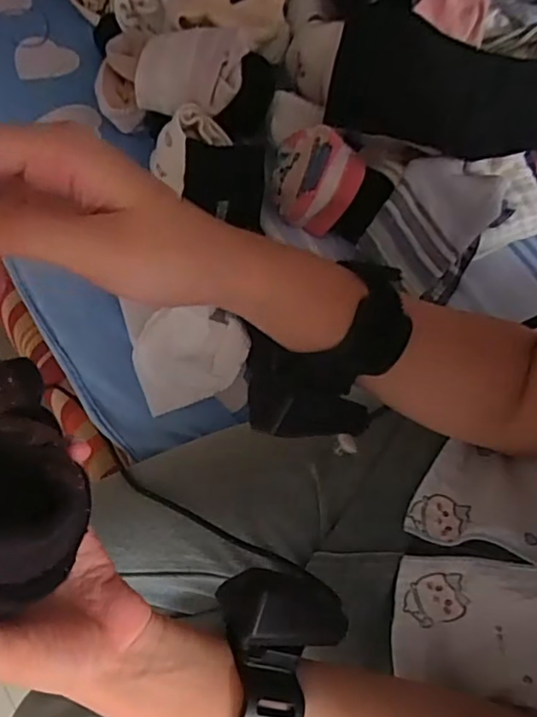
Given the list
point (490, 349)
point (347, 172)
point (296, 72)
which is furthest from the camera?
point (296, 72)

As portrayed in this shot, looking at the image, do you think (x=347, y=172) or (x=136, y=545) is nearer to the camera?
(x=136, y=545)

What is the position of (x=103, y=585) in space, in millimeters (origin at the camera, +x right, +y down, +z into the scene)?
(-76, 106, 249)

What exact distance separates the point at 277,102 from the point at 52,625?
20.25 inches

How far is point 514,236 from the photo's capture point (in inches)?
23.63

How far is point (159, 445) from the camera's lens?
49.8 centimetres

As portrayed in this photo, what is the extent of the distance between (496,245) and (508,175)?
67 mm

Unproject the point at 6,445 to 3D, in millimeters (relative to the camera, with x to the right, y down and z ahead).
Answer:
(-91, 31, 190)

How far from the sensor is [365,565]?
0.391 m

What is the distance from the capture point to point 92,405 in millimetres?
515

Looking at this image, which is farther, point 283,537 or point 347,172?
point 347,172

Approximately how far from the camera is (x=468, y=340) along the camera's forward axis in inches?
13.98

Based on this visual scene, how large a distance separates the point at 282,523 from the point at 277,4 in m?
0.448

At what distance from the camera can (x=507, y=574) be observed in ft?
1.133

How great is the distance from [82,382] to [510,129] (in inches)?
17.72

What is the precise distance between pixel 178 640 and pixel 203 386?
0.265 m

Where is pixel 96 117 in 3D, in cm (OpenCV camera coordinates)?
(-17.7, -22.7, 61.8)

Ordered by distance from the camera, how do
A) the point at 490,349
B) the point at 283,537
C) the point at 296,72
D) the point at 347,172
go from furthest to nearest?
the point at 296,72, the point at 347,172, the point at 283,537, the point at 490,349

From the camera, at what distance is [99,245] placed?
0.717 ft

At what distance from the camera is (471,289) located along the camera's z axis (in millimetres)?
595

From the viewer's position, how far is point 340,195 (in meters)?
0.563

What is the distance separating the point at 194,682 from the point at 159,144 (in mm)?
456
